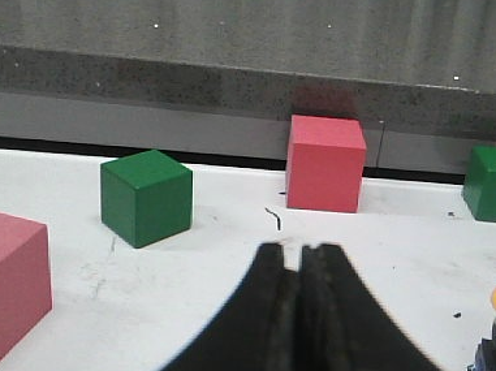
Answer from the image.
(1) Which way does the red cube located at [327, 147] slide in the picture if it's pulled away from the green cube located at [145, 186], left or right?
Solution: Right
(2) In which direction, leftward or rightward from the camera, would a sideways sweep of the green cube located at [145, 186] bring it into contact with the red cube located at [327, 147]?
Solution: Rightward
